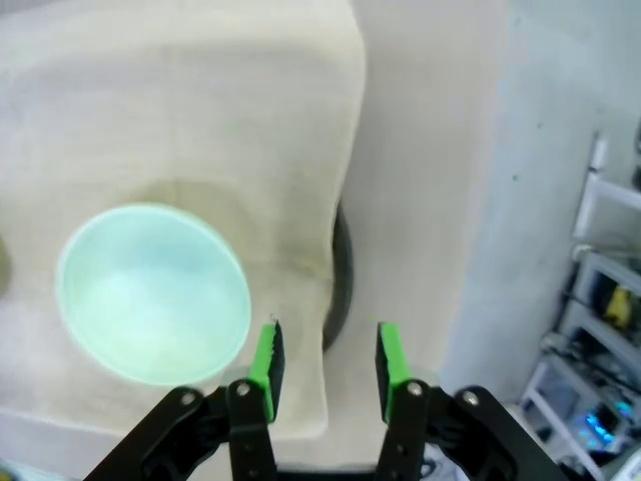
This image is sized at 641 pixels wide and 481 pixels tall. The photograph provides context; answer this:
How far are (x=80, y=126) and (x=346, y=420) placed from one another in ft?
1.062

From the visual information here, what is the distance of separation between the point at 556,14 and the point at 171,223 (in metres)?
1.590

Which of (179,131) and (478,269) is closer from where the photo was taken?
(179,131)

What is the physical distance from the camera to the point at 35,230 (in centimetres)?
20.0

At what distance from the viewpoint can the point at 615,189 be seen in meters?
1.185

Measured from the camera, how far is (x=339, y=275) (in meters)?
0.221

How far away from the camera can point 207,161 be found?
20.9 cm

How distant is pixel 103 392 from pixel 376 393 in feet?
0.802

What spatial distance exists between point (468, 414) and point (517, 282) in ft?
5.210

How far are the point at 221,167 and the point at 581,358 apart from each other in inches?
73.33

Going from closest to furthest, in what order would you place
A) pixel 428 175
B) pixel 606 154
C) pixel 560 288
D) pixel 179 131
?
pixel 179 131, pixel 428 175, pixel 606 154, pixel 560 288

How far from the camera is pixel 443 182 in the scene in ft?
0.796

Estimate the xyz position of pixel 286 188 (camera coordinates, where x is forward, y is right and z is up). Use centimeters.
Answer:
(22.2, -2.4, 3.7)

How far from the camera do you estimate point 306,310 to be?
0.254m

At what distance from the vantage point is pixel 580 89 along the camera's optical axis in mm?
1157

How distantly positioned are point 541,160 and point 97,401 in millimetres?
1537

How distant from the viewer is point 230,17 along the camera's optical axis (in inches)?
7.00

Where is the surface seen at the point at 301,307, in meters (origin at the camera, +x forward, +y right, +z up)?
(0.254, -0.016, -0.042)

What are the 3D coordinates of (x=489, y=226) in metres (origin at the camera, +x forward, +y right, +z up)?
(1.321, 0.640, 0.083)

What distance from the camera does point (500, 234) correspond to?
4.407 ft

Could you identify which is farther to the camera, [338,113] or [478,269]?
[478,269]

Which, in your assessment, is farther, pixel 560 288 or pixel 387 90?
pixel 560 288

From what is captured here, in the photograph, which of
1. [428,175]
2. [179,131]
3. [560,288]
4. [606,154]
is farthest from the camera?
[560,288]
